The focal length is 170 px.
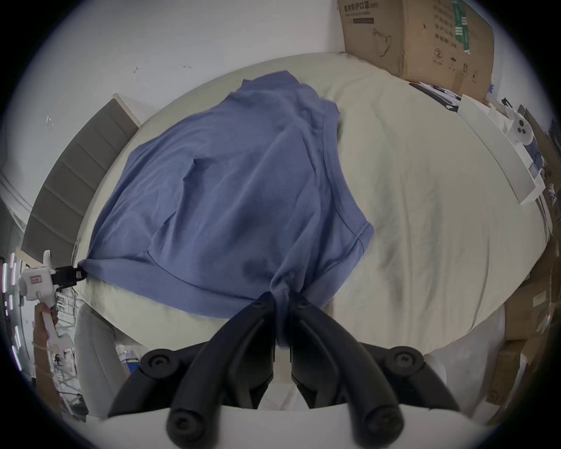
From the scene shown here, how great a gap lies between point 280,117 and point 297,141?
75 millimetres

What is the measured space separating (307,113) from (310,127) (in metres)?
0.038

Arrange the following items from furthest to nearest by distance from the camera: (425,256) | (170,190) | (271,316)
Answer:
(170,190), (425,256), (271,316)

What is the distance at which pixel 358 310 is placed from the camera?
113 millimetres

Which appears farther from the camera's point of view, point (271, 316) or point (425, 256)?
point (425, 256)

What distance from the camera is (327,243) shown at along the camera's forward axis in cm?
14.4

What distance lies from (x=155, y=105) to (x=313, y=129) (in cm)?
128.9

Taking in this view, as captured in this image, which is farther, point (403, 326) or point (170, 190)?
point (170, 190)

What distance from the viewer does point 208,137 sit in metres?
0.260

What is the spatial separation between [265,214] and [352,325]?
0.134 m

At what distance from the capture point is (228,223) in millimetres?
174

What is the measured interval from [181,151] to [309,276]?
12.62 inches

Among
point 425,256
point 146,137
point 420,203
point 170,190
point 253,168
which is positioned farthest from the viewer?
point 146,137

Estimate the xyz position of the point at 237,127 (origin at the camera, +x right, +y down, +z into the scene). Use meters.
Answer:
(-0.075, -0.169, 0.251)

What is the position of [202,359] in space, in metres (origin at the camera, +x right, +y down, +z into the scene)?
(-0.029, 0.050, 0.043)

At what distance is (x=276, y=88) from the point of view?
270 mm

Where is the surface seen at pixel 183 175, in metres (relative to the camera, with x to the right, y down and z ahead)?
(-0.160, -0.082, 0.238)

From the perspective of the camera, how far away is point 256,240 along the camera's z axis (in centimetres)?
16.6

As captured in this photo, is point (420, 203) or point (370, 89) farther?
point (370, 89)

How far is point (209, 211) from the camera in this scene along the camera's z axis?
19.4cm

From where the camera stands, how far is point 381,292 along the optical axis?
0.114m

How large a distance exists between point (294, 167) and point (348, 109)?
169 mm

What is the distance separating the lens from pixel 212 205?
195 mm
